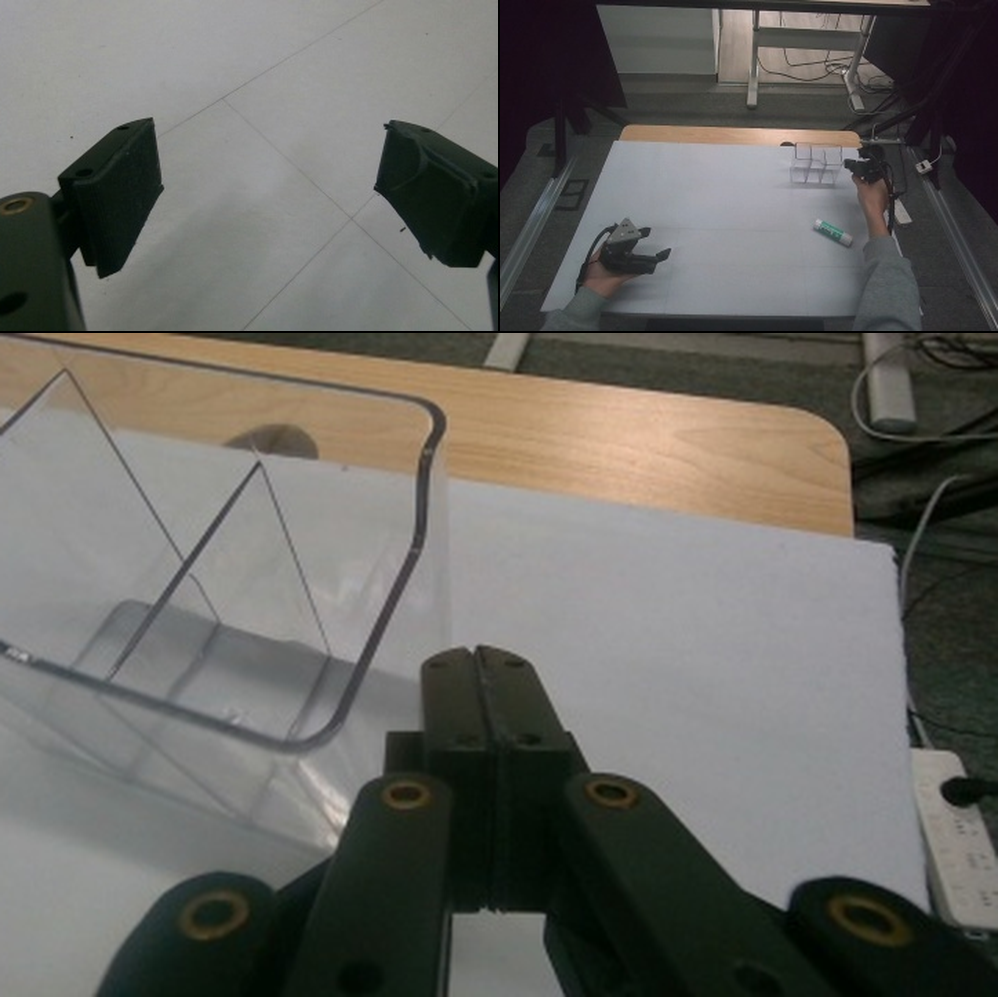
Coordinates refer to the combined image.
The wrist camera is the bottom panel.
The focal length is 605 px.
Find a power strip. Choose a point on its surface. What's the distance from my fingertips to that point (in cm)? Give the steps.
Where the fingertips would meet: pixel (465, 699), depth ≈ 11.2 cm
Power strip: pixel (960, 832), depth ≈ 73.1 cm
Forward = object depth - fingertip depth = 73.1 - 11.2 = 61.9 cm
Right of the fingertips ≈ 65.4 cm
Down from the fingertips ≈ 19.9 cm
Distance = √(forward² + right² + down²) = √(61.9² + 65.4² + 19.9²) = 92.2 cm
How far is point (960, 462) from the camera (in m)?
1.037
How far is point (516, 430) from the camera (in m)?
0.276
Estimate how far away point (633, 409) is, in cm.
27.7
